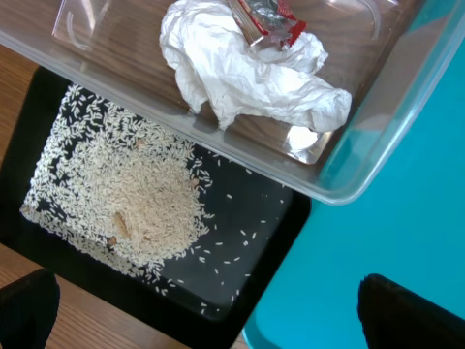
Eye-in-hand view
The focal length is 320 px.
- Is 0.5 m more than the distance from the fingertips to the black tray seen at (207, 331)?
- yes
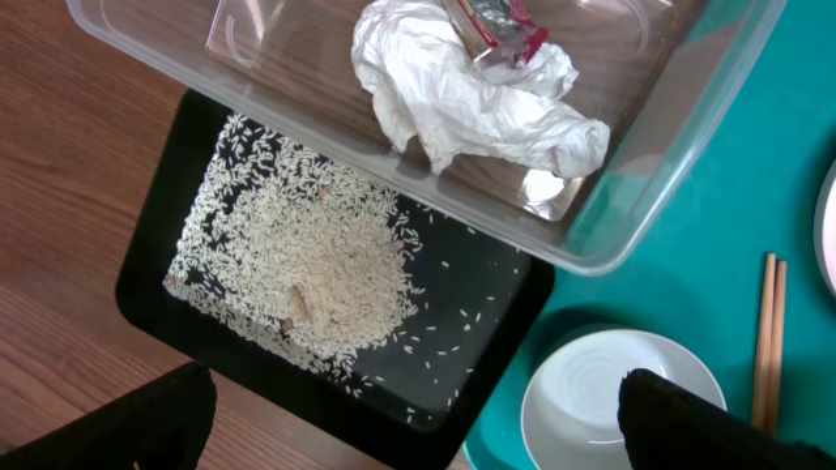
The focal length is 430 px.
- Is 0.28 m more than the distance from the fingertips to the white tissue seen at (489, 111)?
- yes
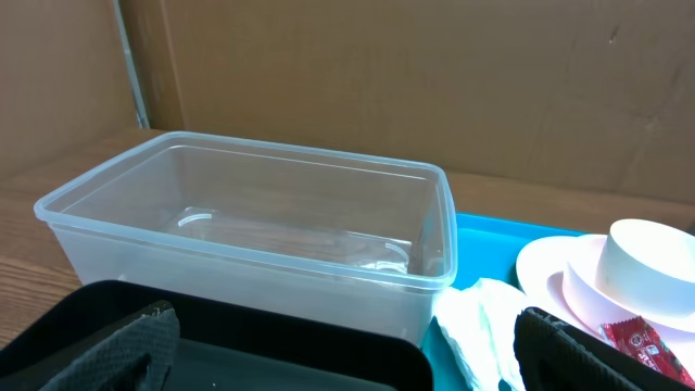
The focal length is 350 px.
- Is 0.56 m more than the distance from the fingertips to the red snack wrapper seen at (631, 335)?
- yes
